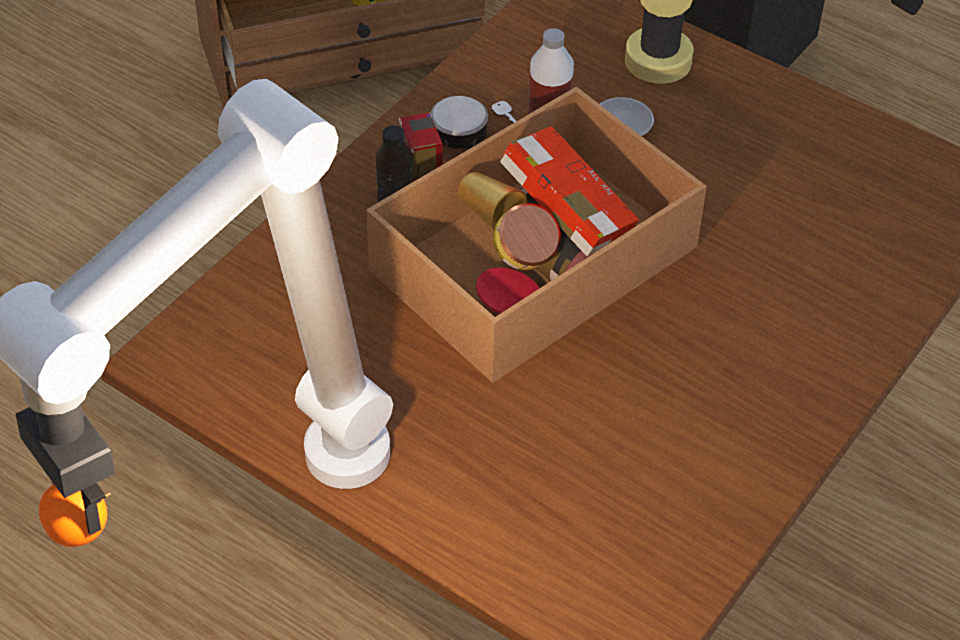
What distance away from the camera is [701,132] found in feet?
8.69

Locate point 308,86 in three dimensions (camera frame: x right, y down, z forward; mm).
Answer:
(-365, -496, 3787)

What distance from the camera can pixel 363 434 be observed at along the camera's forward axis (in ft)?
7.08

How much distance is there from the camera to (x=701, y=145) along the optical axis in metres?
2.63

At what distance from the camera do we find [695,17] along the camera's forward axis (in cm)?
361.8

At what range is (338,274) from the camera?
1.95 meters

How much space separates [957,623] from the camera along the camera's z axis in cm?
297.5

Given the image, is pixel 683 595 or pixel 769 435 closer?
pixel 683 595

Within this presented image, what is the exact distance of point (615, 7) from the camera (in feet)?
9.30

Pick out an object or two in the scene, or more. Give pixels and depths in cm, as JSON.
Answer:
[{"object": "coaster", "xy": [503, 288], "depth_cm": 238.9}, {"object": "box", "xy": [422, 143], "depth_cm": 249.7}]

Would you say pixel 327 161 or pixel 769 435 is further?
pixel 769 435

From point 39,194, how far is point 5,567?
2.921 ft

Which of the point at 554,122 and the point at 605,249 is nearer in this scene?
the point at 605,249

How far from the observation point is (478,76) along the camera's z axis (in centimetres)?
272.4

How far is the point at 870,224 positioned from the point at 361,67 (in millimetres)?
1409

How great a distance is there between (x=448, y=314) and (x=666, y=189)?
14.72 inches

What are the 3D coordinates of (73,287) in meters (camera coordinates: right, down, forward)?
(-0.384, -0.031, 1.683)

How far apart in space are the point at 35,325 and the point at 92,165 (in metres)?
2.06
